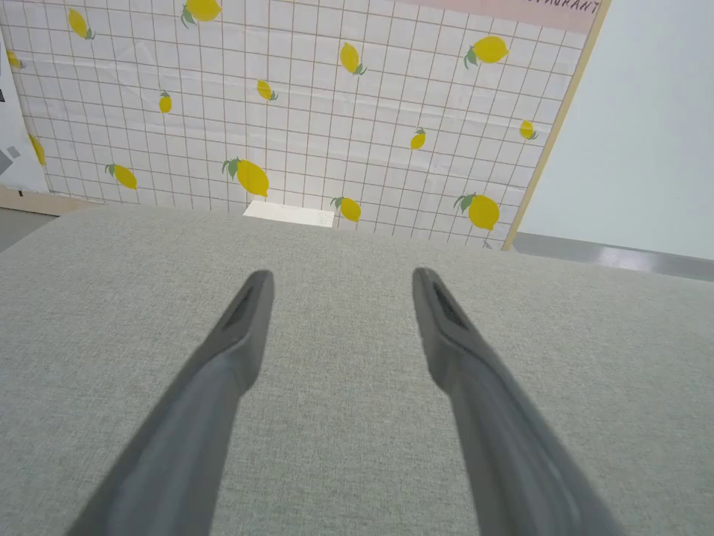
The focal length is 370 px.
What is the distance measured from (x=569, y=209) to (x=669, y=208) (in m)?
0.300

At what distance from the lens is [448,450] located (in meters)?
0.220

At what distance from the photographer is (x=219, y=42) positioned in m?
0.742

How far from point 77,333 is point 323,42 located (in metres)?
0.735

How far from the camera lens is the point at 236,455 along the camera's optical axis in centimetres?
19.8

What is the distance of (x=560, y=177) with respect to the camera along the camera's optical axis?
1.099m

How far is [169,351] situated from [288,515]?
0.137 m

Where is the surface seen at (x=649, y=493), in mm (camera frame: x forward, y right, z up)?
(217, 168, -130)

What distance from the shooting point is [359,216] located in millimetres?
973

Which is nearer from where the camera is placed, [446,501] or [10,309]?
[446,501]

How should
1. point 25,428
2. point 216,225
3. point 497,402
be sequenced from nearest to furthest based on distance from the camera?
1. point 497,402
2. point 25,428
3. point 216,225

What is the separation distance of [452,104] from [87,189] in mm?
981

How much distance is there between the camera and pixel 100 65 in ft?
2.504

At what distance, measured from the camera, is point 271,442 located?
0.208 metres

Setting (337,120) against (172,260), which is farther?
(337,120)

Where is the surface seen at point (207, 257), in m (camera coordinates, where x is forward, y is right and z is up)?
(0.354, -0.150, 0.011)

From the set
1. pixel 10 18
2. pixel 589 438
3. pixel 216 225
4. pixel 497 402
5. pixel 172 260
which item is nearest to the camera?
pixel 497 402

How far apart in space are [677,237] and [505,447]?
150.7 centimetres

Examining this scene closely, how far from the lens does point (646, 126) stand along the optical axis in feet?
3.329

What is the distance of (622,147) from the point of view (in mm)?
1046

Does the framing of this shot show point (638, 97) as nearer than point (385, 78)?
No

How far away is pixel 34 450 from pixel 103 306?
4.78 inches

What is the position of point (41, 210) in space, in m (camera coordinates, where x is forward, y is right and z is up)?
(0.984, -0.932, 0.170)
